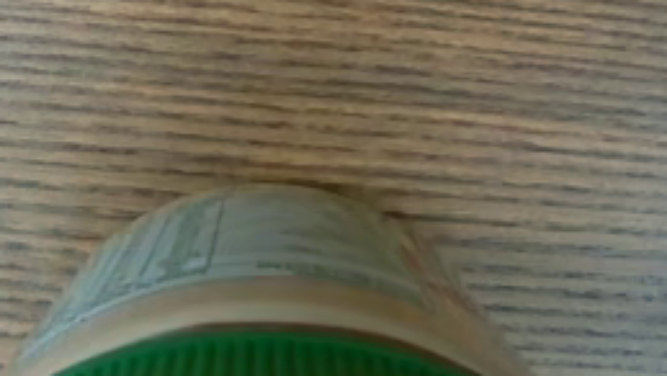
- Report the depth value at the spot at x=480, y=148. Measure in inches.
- ~4.9 in.
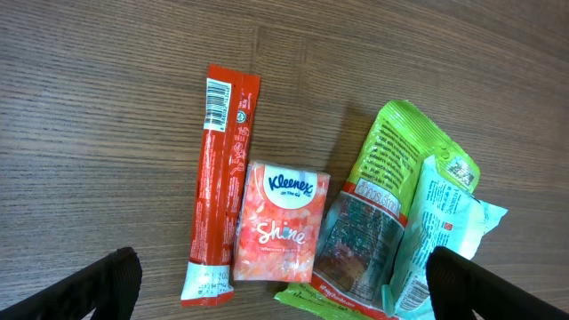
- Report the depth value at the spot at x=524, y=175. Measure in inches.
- ~12.4 in.
